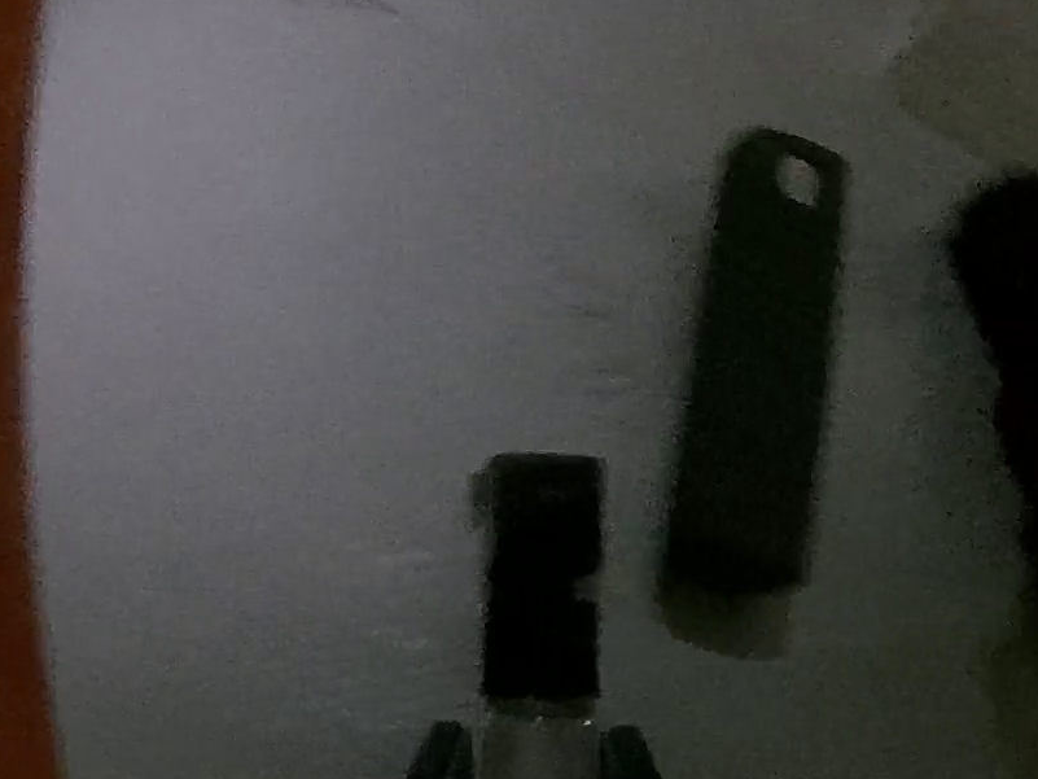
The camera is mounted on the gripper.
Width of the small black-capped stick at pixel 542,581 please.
2.0 cm
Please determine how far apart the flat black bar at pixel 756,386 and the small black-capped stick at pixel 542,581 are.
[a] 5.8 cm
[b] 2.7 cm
a
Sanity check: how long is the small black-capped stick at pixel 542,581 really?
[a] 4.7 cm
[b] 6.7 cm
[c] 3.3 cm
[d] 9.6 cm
a
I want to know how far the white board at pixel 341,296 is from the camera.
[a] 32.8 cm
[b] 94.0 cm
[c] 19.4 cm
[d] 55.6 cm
c
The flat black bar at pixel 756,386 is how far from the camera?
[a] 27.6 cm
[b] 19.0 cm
b
